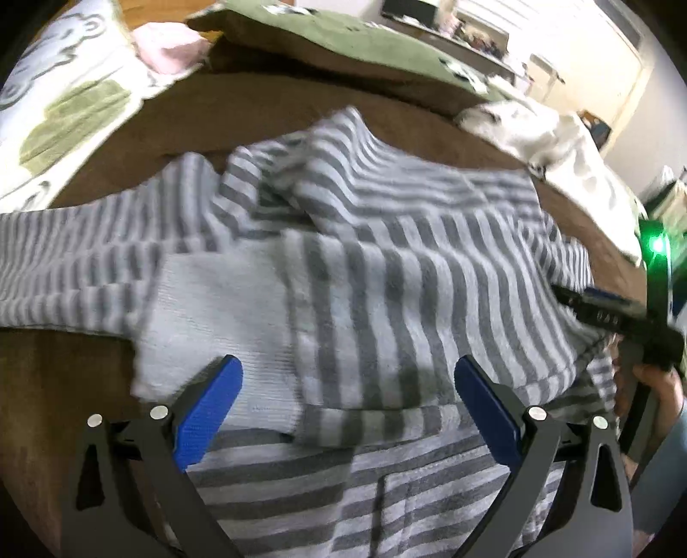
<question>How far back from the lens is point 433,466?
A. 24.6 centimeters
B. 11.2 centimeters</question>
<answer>B.</answer>
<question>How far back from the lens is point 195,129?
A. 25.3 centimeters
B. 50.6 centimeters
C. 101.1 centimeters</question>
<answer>A.</answer>
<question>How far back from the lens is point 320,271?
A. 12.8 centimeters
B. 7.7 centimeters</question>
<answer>A.</answer>
